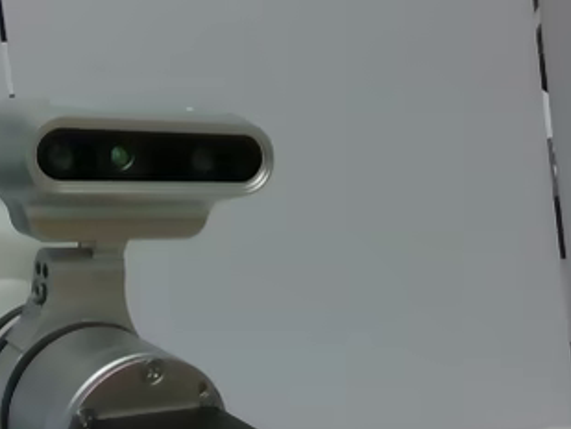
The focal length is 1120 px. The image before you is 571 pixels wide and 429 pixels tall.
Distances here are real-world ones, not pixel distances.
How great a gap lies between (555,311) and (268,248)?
0.775 ft

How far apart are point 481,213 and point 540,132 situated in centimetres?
7.9

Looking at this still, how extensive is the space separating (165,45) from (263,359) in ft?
0.800

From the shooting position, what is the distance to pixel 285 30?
2.717ft

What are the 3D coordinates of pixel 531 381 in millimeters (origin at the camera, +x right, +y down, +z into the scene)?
(192, 131, 889)

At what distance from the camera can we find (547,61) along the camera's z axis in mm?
872

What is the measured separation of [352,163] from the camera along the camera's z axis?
84.6 centimetres

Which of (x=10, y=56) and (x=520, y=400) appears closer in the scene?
(x=10, y=56)

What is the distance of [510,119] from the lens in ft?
2.872

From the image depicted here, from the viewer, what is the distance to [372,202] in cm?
85.1

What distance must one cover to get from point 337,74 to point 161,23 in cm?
13.7

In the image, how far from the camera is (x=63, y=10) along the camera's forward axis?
31.03 inches

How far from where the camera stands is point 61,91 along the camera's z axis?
2.599 feet

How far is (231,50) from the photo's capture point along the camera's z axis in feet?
2.687

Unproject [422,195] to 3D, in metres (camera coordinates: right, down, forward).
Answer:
(0.104, -0.015, 0.860)

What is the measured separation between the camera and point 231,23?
818mm

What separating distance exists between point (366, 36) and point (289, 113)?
84 millimetres

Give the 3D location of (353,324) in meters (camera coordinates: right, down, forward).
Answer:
(0.052, 0.084, 0.853)

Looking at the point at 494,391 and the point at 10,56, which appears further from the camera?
the point at 494,391
